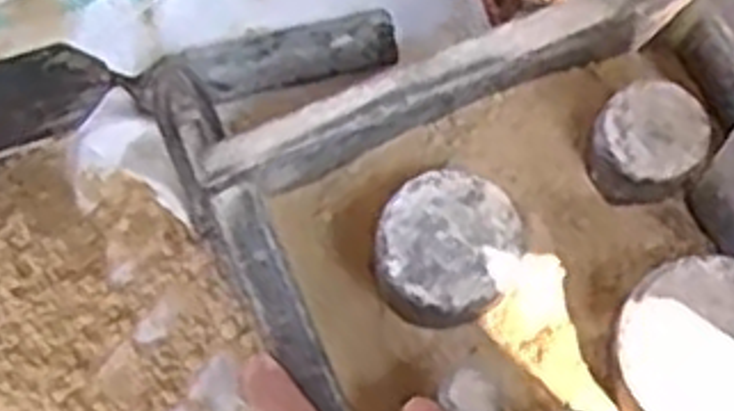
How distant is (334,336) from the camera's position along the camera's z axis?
0.54m

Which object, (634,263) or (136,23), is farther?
(136,23)

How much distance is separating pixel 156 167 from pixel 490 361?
0.21 meters

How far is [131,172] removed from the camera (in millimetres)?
631

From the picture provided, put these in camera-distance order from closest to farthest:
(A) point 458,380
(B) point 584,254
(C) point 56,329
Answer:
(A) point 458,380 < (B) point 584,254 < (C) point 56,329

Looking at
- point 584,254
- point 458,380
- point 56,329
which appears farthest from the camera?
point 56,329

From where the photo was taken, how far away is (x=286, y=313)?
1.630 feet

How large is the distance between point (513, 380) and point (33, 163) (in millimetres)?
264

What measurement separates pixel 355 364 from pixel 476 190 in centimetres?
9.0

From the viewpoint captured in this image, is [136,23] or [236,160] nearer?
[236,160]

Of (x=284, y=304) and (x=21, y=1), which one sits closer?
(x=284, y=304)

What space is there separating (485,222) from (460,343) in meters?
0.06

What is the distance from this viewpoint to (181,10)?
0.66 m

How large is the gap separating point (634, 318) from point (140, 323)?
0.791 feet

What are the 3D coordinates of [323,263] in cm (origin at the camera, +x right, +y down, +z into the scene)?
(-1.9, 2.5, 54.5)

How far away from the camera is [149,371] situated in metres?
0.61

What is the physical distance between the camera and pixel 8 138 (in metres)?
0.60

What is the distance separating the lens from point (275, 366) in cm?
48.6

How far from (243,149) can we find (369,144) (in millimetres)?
55

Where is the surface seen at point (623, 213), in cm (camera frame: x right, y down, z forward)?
(10.8, 0.3, 54.3)

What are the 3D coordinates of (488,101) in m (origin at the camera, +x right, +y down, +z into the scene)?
(0.051, -0.044, 0.546)

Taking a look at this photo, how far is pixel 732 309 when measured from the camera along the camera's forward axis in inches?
19.61

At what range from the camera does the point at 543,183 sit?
1.778ft
